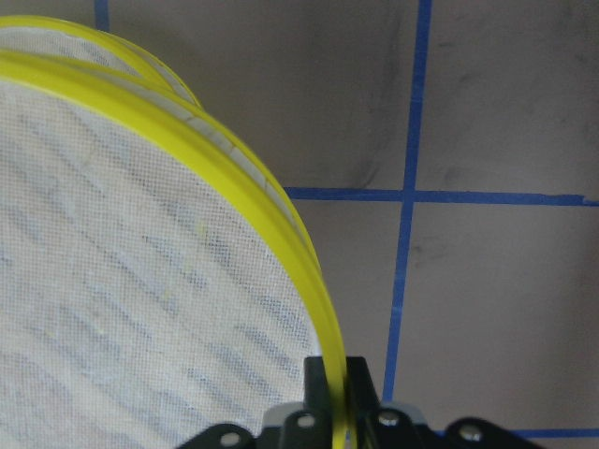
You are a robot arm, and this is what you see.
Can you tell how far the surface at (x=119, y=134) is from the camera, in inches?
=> It's 5.2 in away.
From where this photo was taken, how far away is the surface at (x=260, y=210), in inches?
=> It's 4.6 in away.
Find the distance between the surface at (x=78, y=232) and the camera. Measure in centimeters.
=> Its depth is about 14.8 cm.
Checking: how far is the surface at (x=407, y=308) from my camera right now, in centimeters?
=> Estimated at 38.7 cm.
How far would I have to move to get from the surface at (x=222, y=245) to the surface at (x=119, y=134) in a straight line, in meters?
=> It's about 0.047 m.
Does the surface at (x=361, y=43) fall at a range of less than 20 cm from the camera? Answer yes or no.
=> No
